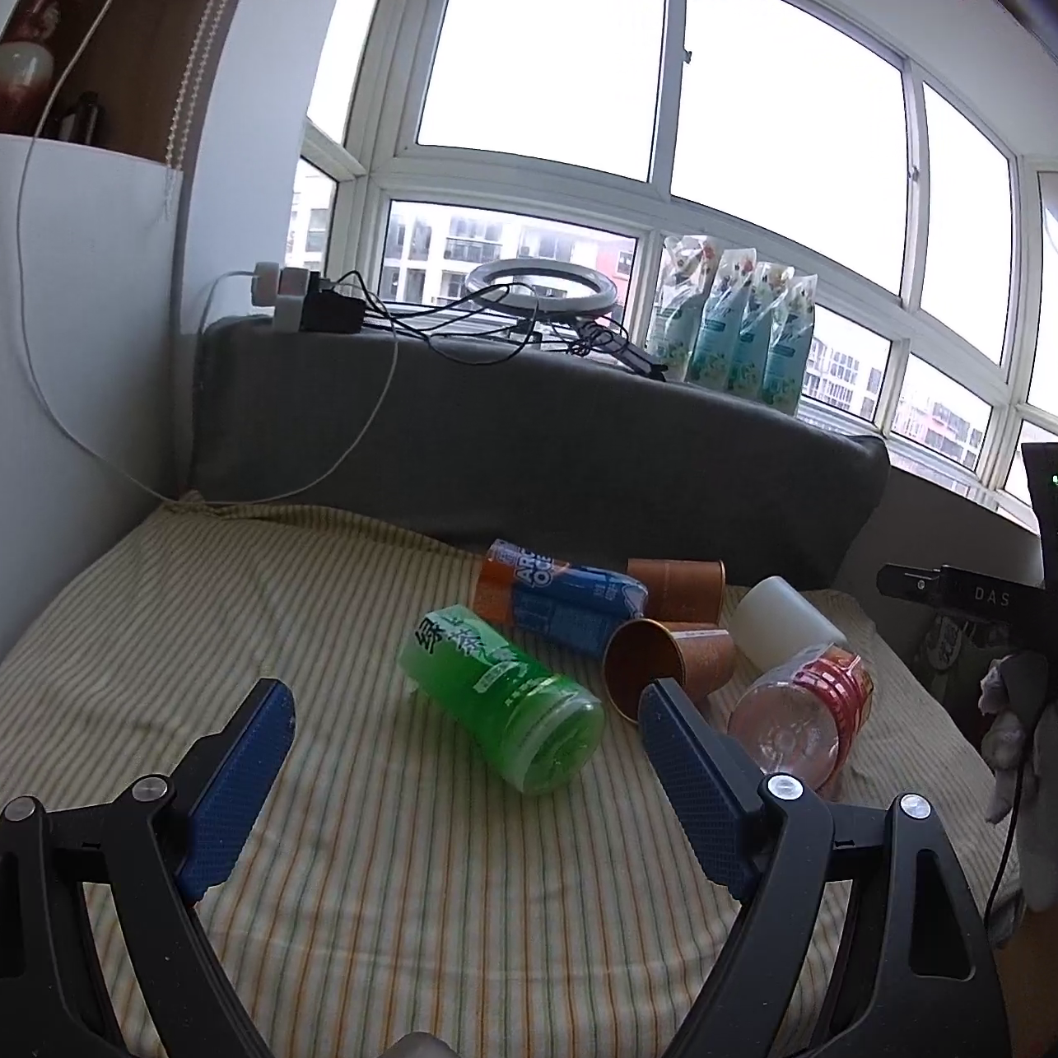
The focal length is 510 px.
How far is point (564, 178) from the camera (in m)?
0.97
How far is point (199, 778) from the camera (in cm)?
7.4
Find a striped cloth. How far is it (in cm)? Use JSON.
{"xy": [401, 893], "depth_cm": 19.0}
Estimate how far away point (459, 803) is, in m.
0.24
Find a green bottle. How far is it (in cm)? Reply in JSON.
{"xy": [538, 726], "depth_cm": 22.8}
